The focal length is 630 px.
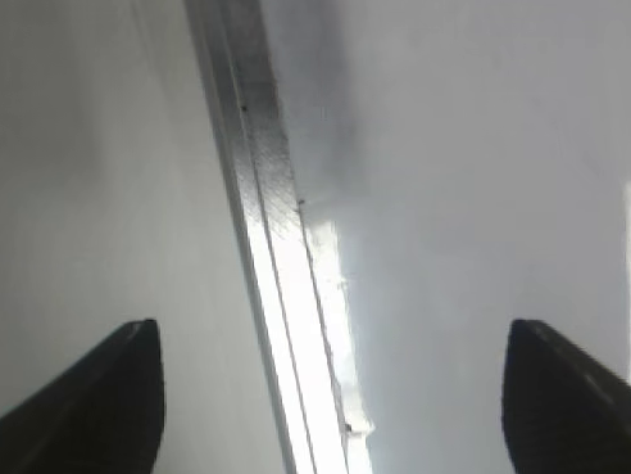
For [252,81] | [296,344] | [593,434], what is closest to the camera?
[593,434]

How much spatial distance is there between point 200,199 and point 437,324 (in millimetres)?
91

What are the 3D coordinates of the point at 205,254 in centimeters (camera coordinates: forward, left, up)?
(19.5, 3.4, -0.5)

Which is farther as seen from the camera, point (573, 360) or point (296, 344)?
point (296, 344)

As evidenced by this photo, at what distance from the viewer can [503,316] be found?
22.2cm

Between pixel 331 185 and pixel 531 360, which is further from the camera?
pixel 331 185

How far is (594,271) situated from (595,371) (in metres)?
0.138

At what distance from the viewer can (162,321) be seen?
0.649ft

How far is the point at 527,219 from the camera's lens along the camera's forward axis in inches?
8.39

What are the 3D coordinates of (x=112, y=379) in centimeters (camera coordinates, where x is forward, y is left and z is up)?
(9.7, 3.1, -2.1)

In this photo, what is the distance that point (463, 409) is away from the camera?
0.752ft

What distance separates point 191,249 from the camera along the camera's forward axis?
0.193 metres

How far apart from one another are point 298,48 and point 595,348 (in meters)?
0.152

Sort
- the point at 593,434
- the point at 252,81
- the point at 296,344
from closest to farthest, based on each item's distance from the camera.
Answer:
1. the point at 593,434
2. the point at 252,81
3. the point at 296,344

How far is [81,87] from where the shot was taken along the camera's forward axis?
174 mm

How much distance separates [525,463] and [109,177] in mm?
131

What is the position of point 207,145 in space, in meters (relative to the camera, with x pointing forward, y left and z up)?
(0.185, 0.032, 0.027)

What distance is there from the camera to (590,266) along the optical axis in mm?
223

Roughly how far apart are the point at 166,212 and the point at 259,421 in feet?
0.255

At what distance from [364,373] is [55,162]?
119 mm

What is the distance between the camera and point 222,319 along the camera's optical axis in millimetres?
202

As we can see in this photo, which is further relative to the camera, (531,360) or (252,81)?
(252,81)

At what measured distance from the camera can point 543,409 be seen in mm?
103
